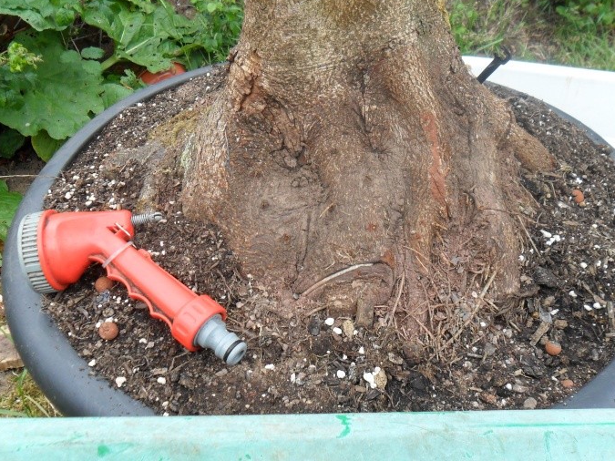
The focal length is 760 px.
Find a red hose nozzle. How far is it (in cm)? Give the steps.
Position in the image: (124, 265)
Edge pixels: (24, 218), (244, 343)
Size in pixels = sqrt((244 - 24)^2 + (343 - 218)^2) = 253 px
True size: about 18.5 cm
Distance = focal length * true size / size in pixels = 760 * 18.5 / 253 = 55.6 cm
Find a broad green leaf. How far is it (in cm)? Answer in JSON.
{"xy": [46, 90], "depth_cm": 87.2}
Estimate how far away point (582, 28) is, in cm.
113.6
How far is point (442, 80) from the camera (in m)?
0.61
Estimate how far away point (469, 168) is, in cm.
62.0
